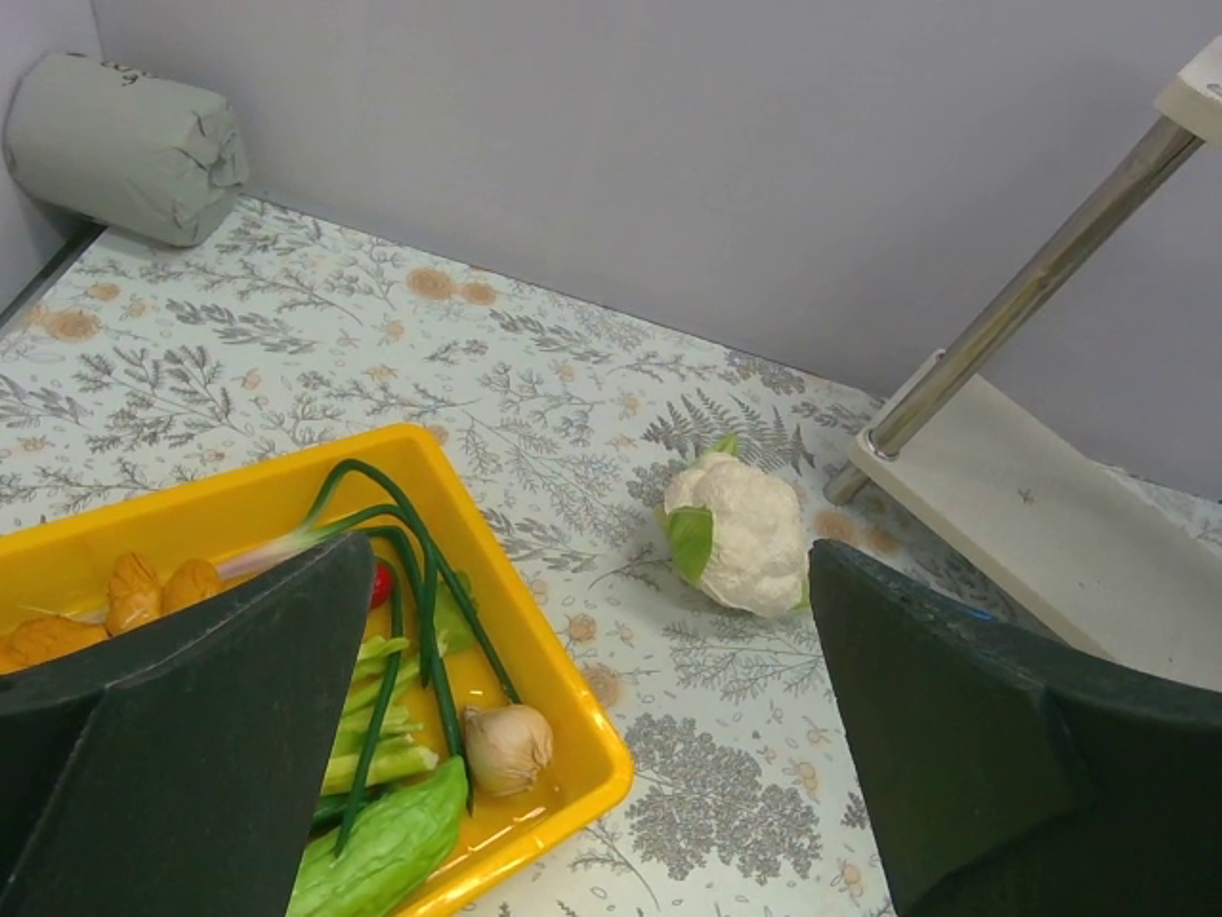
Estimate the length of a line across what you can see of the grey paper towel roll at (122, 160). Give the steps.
Actual span ≈ 10.6 cm
Opposite edges: (103, 222), (150, 76)
Span in the image = sqrt((150 - 103)^2 + (222 - 76)^2) = 153 px
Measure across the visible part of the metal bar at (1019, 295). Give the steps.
Actual span ≈ 26.1 cm
Opposite edges: (872, 446), (1183, 128)
Span in the image = sqrt((1183 - 872)^2 + (446 - 128)^2) = 445 px
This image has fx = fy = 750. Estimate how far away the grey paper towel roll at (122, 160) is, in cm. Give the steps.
Distance from the camera = focal length * actual span / span in the image = 750 * 10.6 / 153 = 52.0 cm
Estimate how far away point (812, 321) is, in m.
0.683
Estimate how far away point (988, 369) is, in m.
0.703
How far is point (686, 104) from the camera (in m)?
0.554
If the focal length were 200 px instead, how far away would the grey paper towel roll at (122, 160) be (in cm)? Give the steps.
Distance from the camera = focal length * actual span / span in the image = 200 * 10.6 / 153 = 13.9 cm
